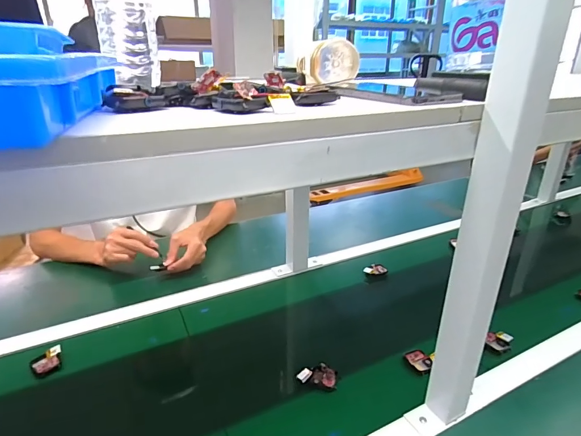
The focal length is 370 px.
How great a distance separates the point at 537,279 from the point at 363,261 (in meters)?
0.806

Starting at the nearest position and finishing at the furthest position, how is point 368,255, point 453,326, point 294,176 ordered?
point 294,176 → point 453,326 → point 368,255

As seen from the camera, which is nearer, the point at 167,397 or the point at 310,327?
the point at 310,327

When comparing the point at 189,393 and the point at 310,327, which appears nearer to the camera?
the point at 310,327

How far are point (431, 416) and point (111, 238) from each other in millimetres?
682

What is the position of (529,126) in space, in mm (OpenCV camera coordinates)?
(224, -86, 348)

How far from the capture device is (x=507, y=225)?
1.286 feet

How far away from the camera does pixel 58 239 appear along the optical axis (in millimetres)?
857

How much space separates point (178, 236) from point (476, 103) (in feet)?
2.194

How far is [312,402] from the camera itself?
1.778 ft

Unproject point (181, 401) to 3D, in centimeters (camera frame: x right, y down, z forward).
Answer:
(-29.7, 49.7, 100.9)

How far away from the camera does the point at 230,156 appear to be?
26.7 cm

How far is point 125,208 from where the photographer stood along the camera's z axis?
0.252m

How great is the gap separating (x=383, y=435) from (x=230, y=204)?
0.735 metres

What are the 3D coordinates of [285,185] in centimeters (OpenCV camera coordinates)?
(-0.4, -2.6, 30.1)

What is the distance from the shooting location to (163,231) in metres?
1.062

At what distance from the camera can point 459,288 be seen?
43.3 centimetres

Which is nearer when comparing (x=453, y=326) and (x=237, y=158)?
(x=237, y=158)

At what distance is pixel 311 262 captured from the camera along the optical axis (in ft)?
2.899

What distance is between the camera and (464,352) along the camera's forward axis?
44.8cm

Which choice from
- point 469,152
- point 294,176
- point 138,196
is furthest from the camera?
point 469,152

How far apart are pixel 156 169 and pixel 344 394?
17.93 inches

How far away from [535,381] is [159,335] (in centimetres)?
61.2
